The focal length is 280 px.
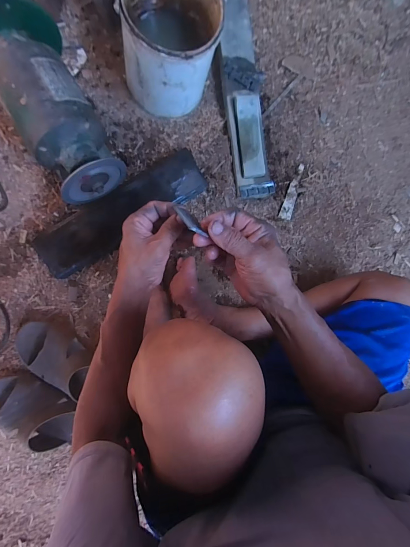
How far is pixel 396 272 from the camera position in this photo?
723 mm

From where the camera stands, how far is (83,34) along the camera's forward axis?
0.65 m

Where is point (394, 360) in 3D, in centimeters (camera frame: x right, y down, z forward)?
(34.0, 15.8, 49.5)

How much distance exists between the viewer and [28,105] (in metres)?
0.45

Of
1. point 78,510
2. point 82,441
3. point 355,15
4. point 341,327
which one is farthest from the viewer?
point 355,15

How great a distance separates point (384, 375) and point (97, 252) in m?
0.61

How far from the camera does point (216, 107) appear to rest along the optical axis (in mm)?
696

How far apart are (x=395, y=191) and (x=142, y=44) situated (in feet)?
2.23

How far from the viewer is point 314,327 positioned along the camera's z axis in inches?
13.49

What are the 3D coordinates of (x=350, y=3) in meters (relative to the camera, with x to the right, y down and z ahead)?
(0.383, -0.708, 0.790)

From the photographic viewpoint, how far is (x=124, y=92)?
658 millimetres

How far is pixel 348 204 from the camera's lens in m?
0.73

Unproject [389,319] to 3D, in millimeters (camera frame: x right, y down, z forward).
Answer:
(335, 85, 504)

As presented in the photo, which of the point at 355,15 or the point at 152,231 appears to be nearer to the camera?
the point at 152,231

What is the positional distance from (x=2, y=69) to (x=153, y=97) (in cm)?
25.9

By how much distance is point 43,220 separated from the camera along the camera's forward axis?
60.7 centimetres

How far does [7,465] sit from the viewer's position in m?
0.60

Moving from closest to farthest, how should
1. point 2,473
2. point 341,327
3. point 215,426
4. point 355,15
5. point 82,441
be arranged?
point 215,426, point 82,441, point 341,327, point 2,473, point 355,15

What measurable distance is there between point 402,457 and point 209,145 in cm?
65.6

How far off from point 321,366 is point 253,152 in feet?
1.62

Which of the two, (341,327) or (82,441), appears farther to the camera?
(341,327)

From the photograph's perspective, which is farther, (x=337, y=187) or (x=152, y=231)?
(x=337, y=187)

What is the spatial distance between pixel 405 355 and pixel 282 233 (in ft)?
1.17
